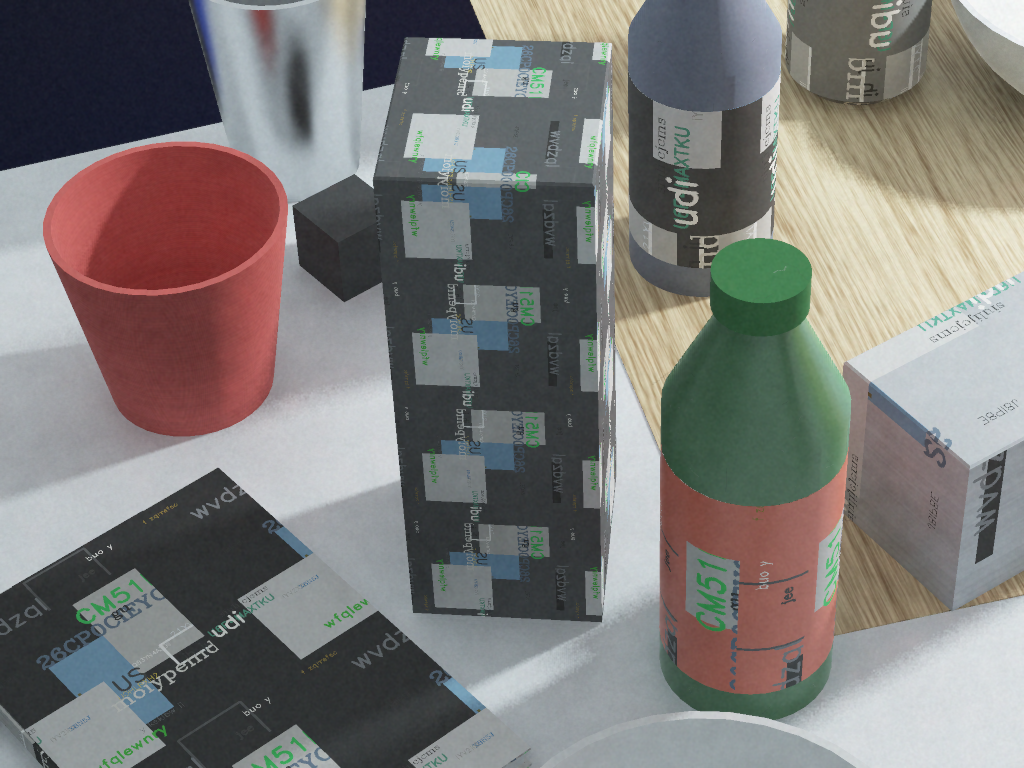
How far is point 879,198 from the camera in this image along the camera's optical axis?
1039 mm

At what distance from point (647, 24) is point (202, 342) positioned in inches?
8.01

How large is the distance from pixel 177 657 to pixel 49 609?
0.173 feet

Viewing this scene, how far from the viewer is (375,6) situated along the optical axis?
1.49m

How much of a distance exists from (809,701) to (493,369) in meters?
0.16

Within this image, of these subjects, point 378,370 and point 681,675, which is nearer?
point 681,675

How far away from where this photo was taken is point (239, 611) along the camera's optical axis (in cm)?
87.0

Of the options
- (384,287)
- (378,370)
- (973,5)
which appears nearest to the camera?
(384,287)

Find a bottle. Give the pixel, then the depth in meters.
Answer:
[752, 493], 0.762 meters

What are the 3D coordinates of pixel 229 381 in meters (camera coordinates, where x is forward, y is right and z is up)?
(0.932, -0.105, 0.001)

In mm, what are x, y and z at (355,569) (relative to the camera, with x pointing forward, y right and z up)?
(895, -56, -66)

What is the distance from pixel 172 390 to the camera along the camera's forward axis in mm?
927

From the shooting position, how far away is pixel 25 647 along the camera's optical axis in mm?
861

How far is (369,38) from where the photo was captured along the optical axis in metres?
1.50

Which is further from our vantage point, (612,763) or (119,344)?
(119,344)

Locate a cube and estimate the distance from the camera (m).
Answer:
(340, 237), 0.985 m

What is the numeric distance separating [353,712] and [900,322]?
28.6 centimetres

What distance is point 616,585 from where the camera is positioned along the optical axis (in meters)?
0.89

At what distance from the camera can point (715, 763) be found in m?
0.79
